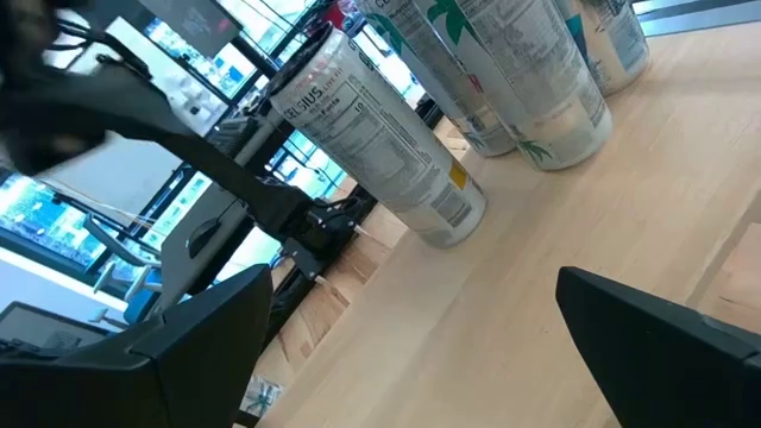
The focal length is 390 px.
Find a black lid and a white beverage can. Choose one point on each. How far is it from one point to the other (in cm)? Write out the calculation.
Black lid: at (304, 54), depth: about 20.3 cm
White beverage can: at (505, 36), depth: about 18.7 cm
Gap across the image: about 10.2 cm
Depth gap = 20.3 - 18.7 = 1.6 cm
Distance = sqrt(gap across the image^2 + depth gap^2) = sqrt(10.2^2 + 1.6^2) = 10.3 cm
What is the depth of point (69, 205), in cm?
268.0
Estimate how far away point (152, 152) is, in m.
2.801
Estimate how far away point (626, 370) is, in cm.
8.1
